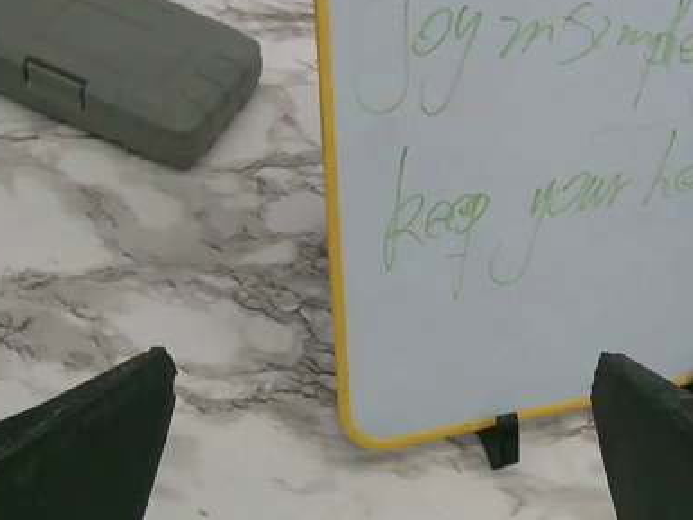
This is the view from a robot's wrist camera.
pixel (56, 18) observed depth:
51.7 cm.
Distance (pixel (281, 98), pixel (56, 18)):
16.7 cm.
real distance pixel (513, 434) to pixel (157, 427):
29.8 cm.
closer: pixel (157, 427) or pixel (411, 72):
Pixel (157, 427).
